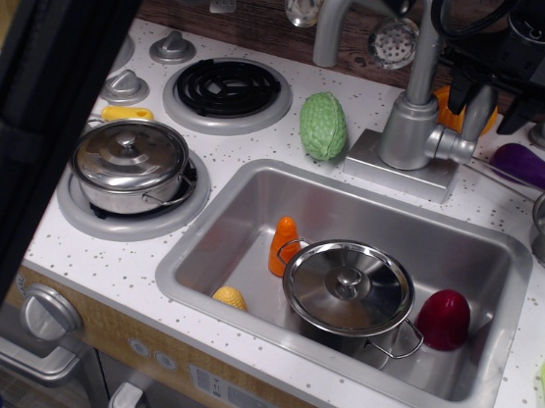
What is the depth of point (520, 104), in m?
0.446
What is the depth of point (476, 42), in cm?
44.1
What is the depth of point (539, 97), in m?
0.438
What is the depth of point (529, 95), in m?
0.443
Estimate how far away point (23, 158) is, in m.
0.158
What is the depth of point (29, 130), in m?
0.155
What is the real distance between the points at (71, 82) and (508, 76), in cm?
37.4
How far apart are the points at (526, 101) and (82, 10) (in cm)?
39.2
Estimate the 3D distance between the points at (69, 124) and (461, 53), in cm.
37.7
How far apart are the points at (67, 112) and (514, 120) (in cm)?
40.6
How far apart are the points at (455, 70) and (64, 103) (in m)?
0.374
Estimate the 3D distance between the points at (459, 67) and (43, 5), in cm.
37.9
